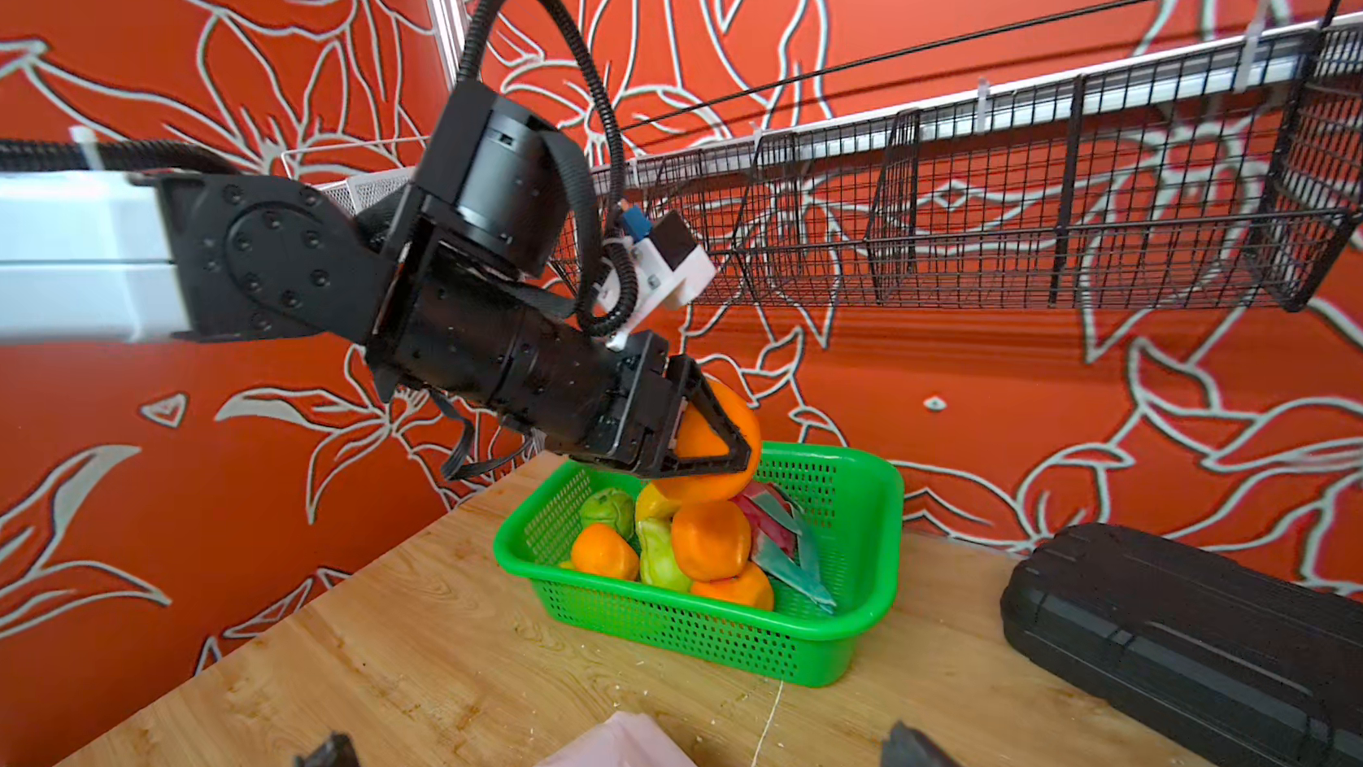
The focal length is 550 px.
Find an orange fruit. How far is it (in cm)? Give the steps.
Position in the image: (710, 531)
Edge pixels: (672, 545), (751, 536)
Apparent size = √((751 − 672)² + (545 − 536)²) = 80 px
Actual size ≈ 7.4 cm
Distance from the camera = focal length × actual size ÷ apparent size = 550 × 7.4 ÷ 80 = 50.9 cm
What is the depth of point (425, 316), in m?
0.252
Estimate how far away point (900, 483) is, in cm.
52.1
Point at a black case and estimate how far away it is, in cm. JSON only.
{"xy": [1263, 670], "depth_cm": 33.9}
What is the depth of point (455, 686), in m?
0.529
